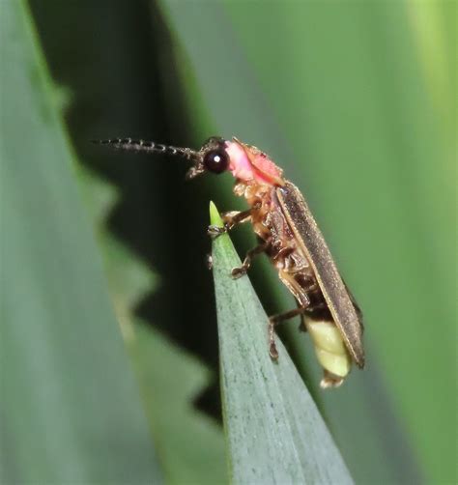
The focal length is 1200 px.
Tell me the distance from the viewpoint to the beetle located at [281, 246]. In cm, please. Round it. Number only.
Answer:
6
